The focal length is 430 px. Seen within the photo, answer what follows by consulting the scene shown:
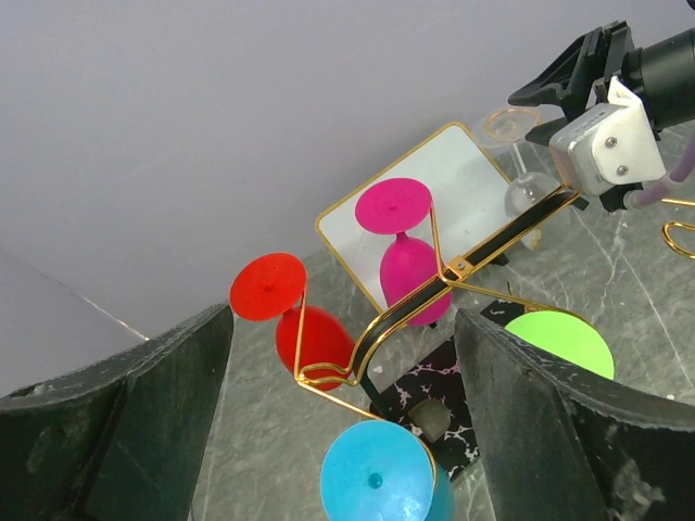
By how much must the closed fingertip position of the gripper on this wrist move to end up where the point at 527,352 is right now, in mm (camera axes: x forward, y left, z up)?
(-48, -42, -3)

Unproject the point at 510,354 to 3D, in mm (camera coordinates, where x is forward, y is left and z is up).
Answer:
(100, -39, -21)

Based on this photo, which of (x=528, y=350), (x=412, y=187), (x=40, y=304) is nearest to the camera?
(x=528, y=350)

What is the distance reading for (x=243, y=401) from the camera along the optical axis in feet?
2.188

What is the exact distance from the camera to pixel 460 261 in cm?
36.5

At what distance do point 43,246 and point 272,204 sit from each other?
0.329 metres

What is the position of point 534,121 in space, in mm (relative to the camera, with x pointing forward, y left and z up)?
(434, -193, 146)

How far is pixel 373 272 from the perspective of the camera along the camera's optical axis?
2.092 feet

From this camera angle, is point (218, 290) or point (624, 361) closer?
point (624, 361)

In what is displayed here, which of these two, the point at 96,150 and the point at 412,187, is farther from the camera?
the point at 96,150

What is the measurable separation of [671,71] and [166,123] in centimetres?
52.0

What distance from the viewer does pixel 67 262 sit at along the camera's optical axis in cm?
62.2

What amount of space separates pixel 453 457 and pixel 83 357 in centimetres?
52.1

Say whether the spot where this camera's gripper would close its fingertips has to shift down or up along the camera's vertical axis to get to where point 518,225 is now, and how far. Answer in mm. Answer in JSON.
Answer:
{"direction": "up", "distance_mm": 52}

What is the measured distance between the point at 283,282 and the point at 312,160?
32.9cm

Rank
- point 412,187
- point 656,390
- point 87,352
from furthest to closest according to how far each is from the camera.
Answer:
point 87,352
point 656,390
point 412,187

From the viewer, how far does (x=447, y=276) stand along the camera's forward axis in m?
0.361

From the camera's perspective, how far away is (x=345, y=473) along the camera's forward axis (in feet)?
0.926

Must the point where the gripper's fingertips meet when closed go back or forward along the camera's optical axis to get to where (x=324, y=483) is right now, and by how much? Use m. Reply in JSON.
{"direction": "forward", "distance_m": 0.133}

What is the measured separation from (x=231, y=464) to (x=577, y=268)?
22.97 inches

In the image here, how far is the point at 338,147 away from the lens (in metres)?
0.668

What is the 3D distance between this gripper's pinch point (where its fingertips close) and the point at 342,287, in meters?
0.590

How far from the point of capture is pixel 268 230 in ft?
2.400

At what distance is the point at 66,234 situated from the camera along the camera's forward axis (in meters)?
0.592

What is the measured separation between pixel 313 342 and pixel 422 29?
0.454 m

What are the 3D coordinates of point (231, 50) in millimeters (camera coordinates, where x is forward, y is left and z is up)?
(515, 140, 260)

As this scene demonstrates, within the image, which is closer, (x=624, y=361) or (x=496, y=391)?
(x=496, y=391)
